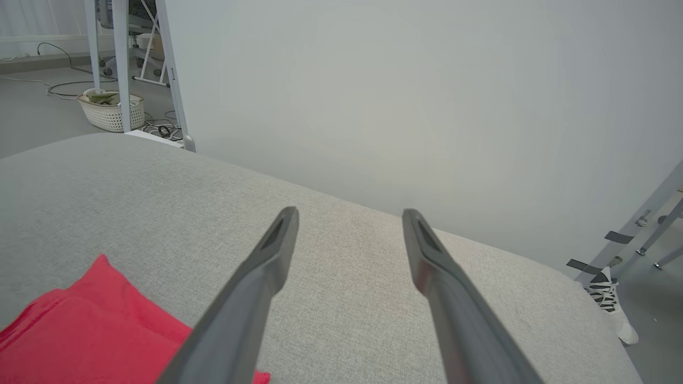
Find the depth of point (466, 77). 48.2 cm
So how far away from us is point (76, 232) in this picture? 32.8 cm
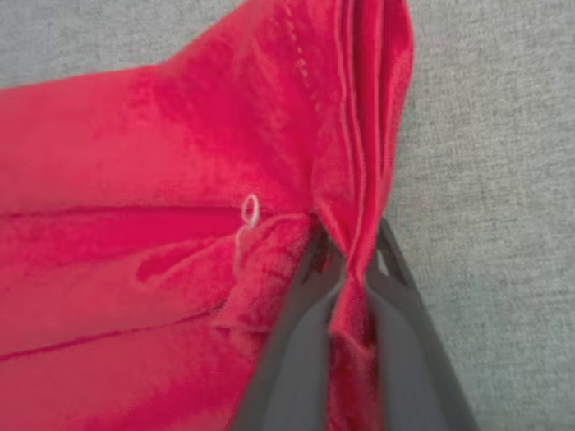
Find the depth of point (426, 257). 11.0 cm
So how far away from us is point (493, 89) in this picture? 10.5 cm
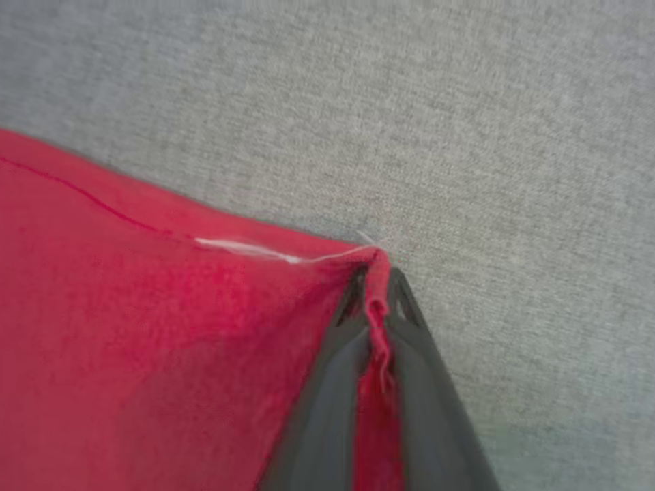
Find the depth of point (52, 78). 9.9 cm
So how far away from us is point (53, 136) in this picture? 9.9 cm
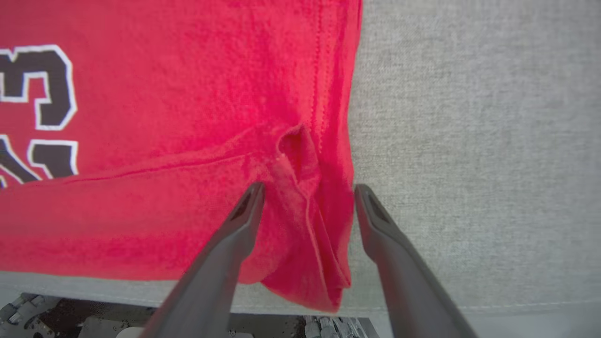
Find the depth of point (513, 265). 10.7 cm
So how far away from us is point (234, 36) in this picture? 10.3 cm
